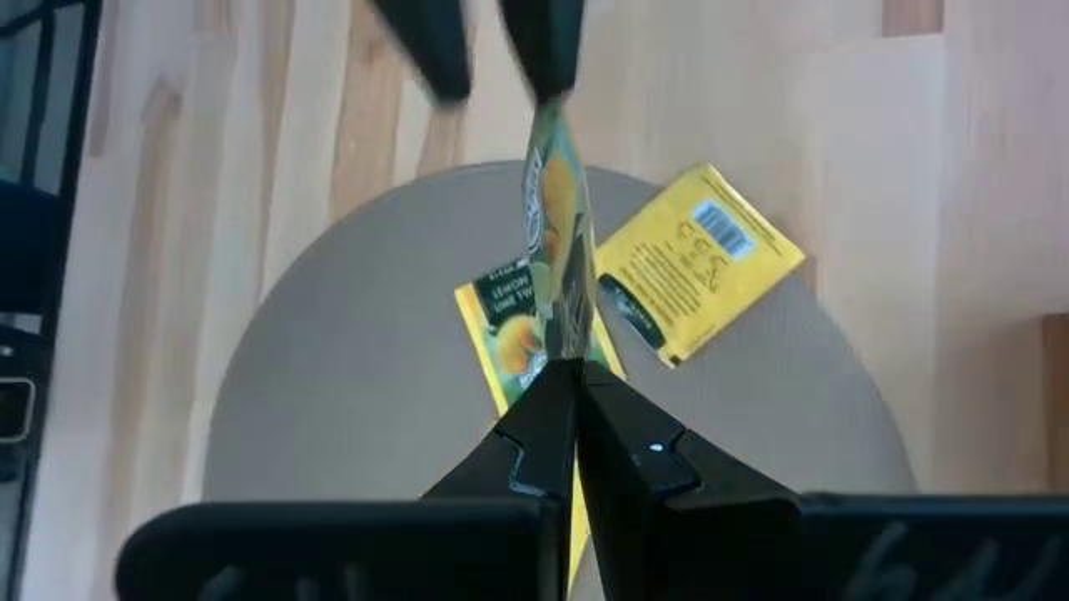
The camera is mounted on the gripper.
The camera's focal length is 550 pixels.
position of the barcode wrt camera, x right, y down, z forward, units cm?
(8.1, -3.8, 24.5)
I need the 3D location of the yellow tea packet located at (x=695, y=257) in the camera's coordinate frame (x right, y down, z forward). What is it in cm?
(7.4, -1.9, 24.4)
